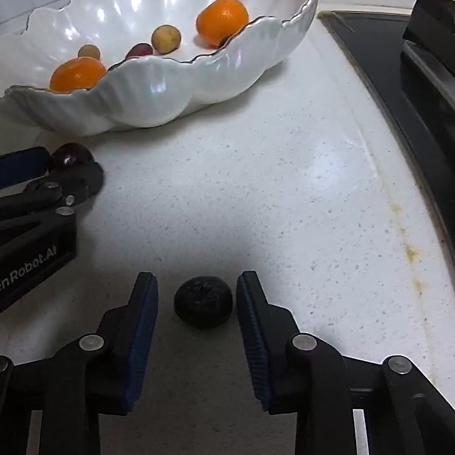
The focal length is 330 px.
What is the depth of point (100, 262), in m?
0.153
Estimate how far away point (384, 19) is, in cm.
27.5
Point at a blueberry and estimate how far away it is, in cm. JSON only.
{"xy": [204, 301], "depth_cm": 11.8}
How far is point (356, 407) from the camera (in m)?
0.062
